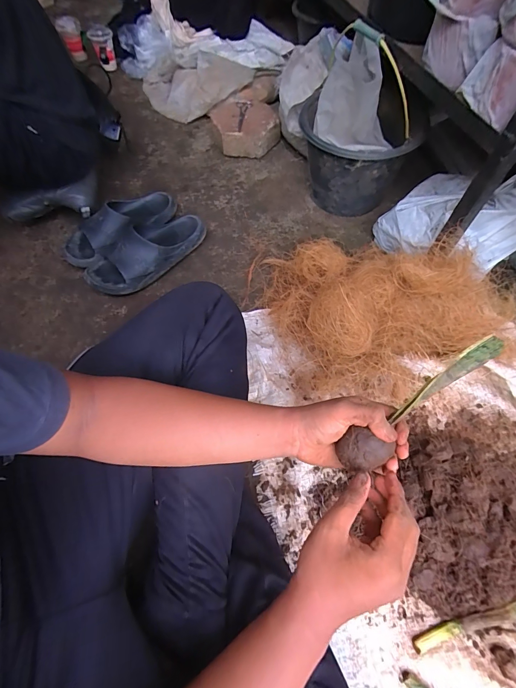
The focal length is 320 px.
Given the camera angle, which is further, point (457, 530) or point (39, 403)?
point (457, 530)

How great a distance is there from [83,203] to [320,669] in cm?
102.6

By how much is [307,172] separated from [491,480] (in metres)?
0.859

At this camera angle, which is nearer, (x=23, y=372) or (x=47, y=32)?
(x=23, y=372)

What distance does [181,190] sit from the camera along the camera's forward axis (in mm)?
924

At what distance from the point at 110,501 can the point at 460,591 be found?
51.3 cm

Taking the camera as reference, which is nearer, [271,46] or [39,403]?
[39,403]

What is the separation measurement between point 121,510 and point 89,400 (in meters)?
0.150

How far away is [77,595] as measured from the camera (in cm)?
34.0

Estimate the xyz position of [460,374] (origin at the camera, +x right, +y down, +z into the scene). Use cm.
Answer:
(22.3, 3.3, 34.9)

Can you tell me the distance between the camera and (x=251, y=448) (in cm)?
37.3

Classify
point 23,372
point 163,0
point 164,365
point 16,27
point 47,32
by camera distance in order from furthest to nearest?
1. point 163,0
2. point 47,32
3. point 16,27
4. point 164,365
5. point 23,372

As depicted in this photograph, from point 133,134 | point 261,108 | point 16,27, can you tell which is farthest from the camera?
point 133,134

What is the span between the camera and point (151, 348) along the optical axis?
439 millimetres

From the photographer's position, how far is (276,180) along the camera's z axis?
0.926 meters

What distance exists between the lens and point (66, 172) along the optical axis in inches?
29.97

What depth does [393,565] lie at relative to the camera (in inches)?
10.83

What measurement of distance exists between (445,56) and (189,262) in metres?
0.610

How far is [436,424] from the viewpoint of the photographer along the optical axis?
58.3cm

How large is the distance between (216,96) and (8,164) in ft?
2.206

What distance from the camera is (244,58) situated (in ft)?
3.476

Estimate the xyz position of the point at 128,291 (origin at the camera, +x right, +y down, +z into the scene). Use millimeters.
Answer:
(-298, -121, 731)

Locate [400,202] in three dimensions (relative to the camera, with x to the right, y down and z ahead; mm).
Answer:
(314, -311, 697)
